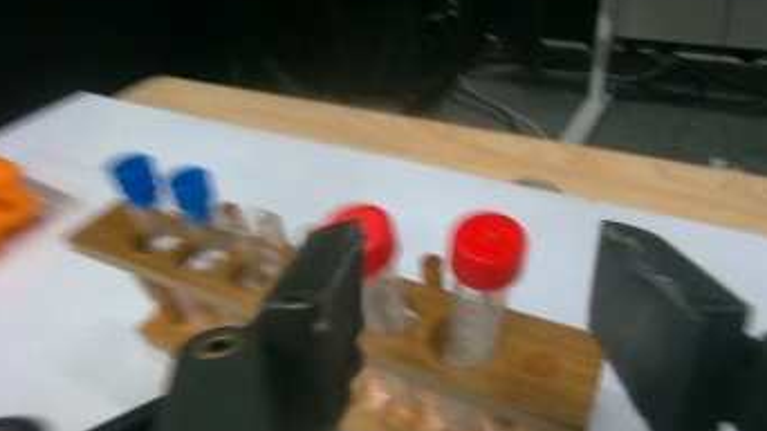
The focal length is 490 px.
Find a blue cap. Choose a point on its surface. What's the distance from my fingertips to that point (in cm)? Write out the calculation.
Where the fingertips would meet: pixel (468, 261), depth ≈ 11.2 cm
Blue cap: pixel (191, 182), depth ≈ 18.5 cm
Forward = object depth - fingertip depth = 18.5 - 11.2 = 7.3 cm
Right of the fingertips ≈ -9.9 cm
Down from the fingertips ≈ -2.6 cm
Total distance = √(forward² + right² + down²) = √(7.3² + (-9.9)² + (-2.6)²) = 12.6 cm
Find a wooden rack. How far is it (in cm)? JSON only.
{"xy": [528, 389], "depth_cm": 14.7}
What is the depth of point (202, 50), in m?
1.501
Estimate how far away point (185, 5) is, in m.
1.411
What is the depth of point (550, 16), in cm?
204.5
